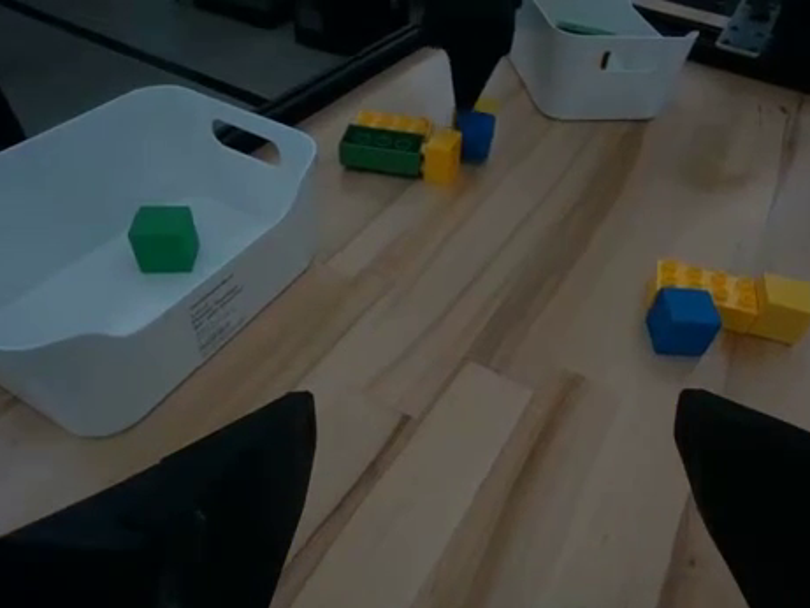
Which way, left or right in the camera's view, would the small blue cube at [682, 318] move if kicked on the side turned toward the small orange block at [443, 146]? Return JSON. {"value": "right"}
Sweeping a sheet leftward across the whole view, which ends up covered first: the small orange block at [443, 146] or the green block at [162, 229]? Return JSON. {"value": "the small orange block"}
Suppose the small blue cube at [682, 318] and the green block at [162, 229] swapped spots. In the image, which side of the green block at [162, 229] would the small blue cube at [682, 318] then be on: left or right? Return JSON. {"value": "left"}
